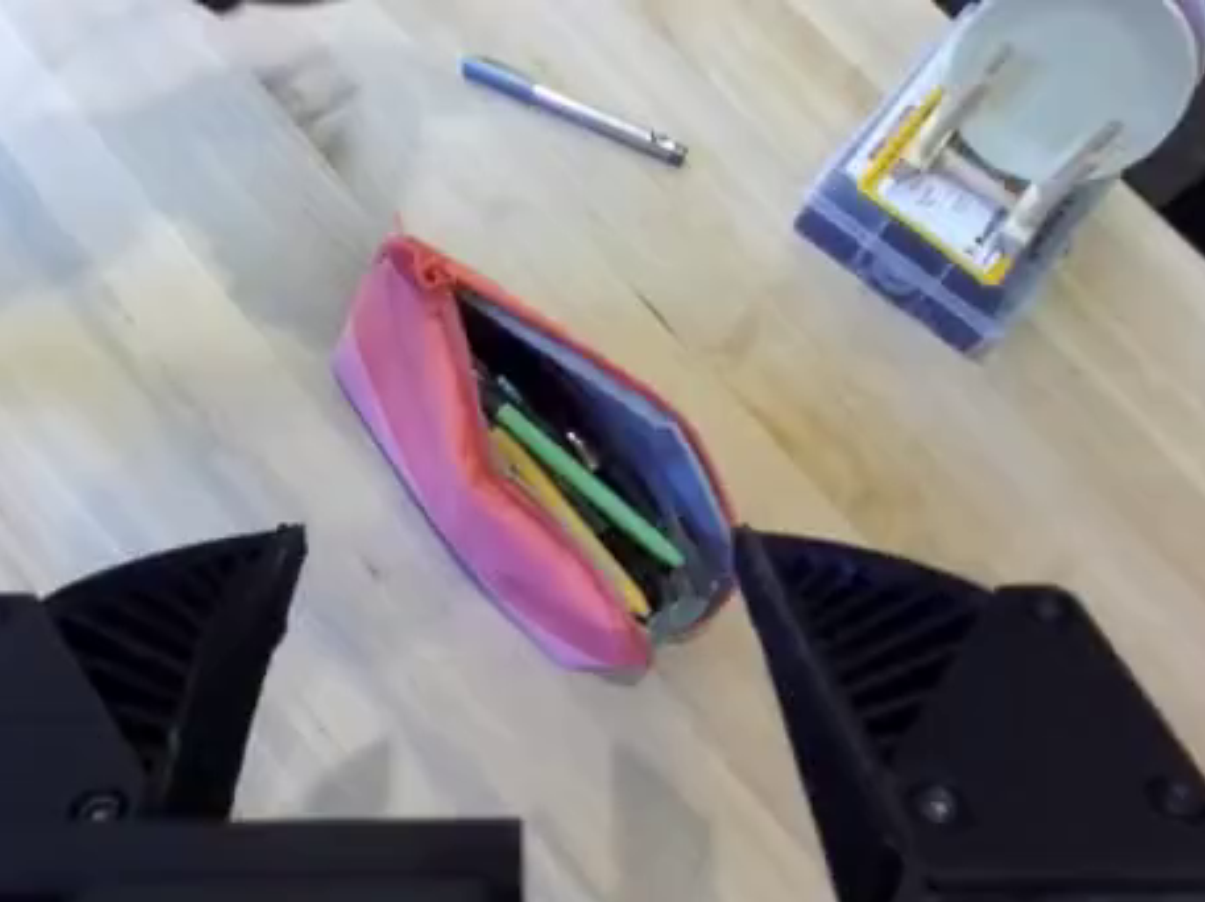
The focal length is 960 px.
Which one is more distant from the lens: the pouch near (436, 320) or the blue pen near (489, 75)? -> the blue pen
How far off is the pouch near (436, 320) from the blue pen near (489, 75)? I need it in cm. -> 22.0 cm
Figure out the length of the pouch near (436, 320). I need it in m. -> 0.226 m
